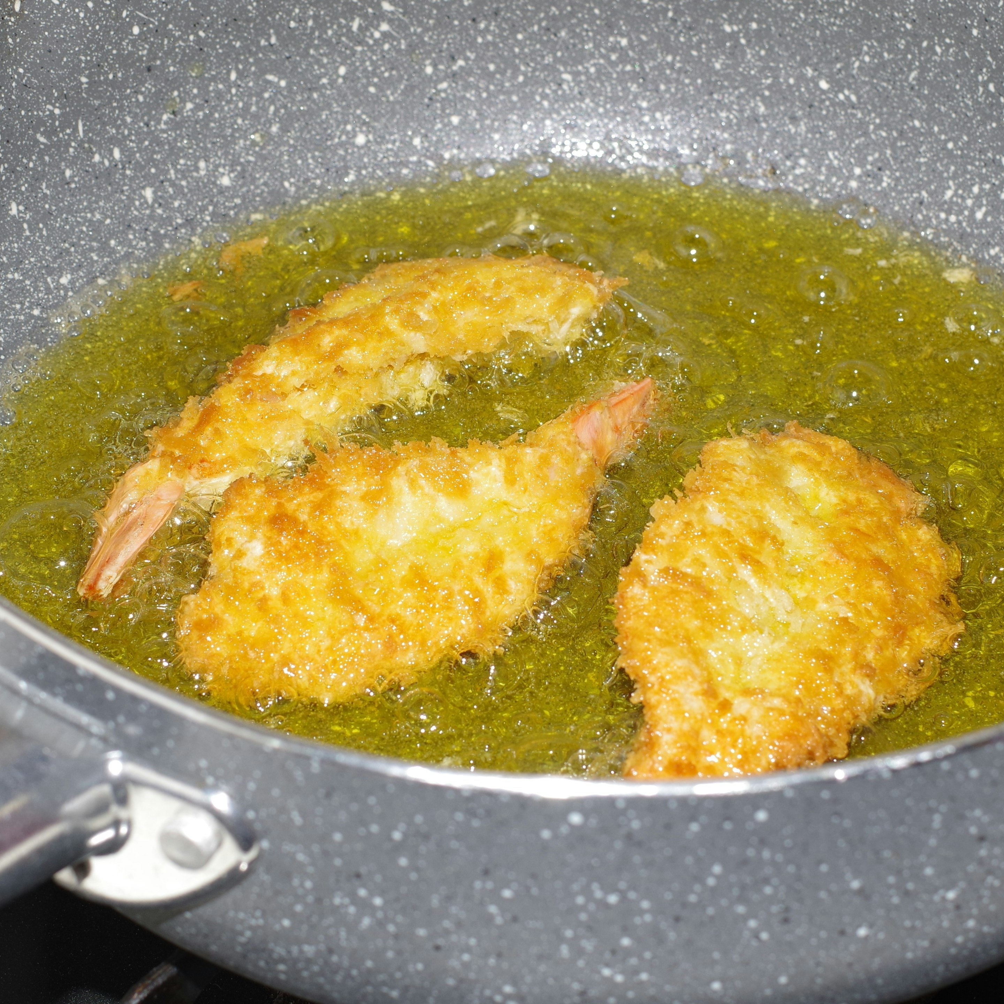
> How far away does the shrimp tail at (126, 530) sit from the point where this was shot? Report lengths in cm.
roughly 30.5 cm
